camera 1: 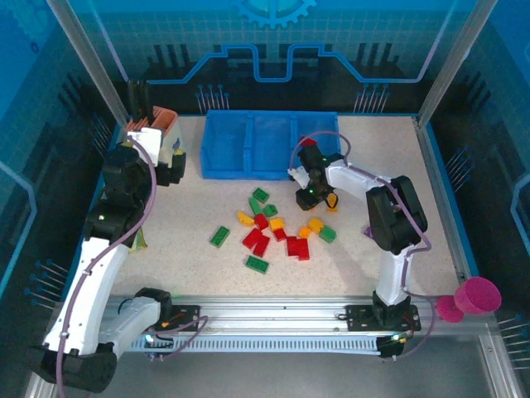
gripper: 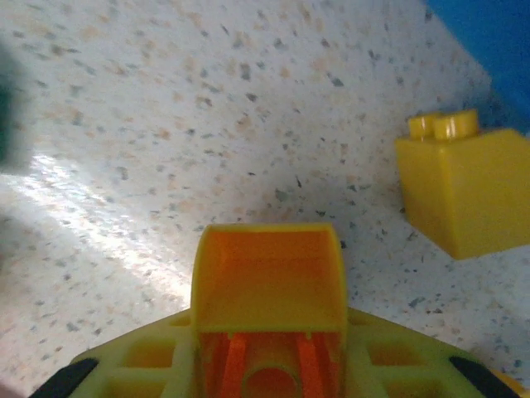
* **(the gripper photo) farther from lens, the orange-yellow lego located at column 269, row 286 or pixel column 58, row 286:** pixel column 58, row 286
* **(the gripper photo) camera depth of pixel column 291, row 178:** 11 cm
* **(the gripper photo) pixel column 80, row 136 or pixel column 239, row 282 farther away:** pixel column 80, row 136
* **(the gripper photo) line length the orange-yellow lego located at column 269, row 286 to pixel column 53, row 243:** 8 cm
